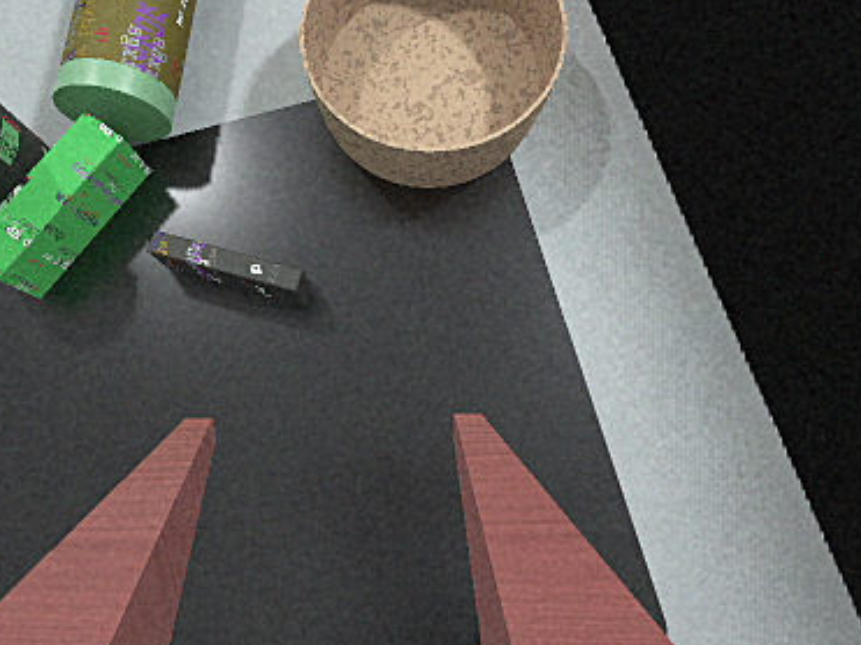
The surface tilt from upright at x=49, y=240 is 1 degree.
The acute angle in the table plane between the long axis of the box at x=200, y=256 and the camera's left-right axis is 15 degrees.
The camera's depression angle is 78 degrees.
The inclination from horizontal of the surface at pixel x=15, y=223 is 0 degrees.
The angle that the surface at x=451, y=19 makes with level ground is 0 degrees.
